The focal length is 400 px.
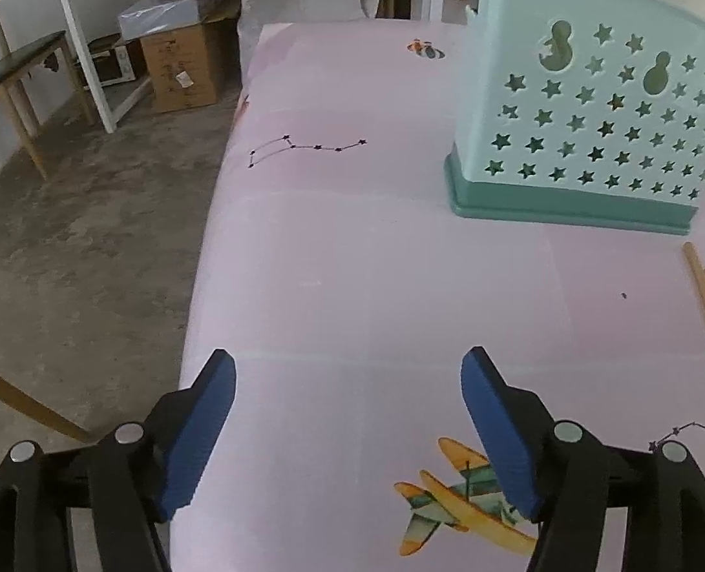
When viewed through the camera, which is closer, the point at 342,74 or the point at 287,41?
the point at 342,74

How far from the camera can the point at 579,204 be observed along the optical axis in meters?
0.195

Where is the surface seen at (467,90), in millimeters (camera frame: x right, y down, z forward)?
(58, -97, 175)

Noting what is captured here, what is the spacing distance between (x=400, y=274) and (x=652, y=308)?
0.142 metres

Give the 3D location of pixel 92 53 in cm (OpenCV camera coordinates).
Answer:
(-113.8, -98.4, 122.0)

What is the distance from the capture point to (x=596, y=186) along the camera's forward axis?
0.184 meters

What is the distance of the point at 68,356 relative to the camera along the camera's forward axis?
65.2 centimetres

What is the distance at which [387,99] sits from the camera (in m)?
0.296

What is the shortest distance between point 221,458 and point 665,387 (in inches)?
8.04

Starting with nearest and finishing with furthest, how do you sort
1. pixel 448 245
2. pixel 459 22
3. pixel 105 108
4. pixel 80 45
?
1. pixel 448 245
2. pixel 80 45
3. pixel 105 108
4. pixel 459 22

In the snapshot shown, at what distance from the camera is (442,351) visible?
0.163 meters

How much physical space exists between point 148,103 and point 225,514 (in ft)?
4.992

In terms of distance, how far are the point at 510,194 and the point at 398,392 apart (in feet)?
0.394

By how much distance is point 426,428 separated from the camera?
14.4 centimetres

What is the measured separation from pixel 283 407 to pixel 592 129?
0.624ft

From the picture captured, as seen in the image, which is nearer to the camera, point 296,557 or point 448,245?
point 296,557

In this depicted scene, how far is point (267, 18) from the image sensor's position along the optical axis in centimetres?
109.1

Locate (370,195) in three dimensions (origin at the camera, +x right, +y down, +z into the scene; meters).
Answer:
(0.010, -0.051, 0.221)

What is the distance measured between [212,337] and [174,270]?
2.264 ft

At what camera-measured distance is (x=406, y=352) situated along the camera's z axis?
164 mm

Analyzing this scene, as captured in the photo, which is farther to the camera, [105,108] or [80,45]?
[105,108]

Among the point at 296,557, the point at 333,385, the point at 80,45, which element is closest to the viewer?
the point at 296,557

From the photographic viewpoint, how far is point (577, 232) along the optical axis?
202mm
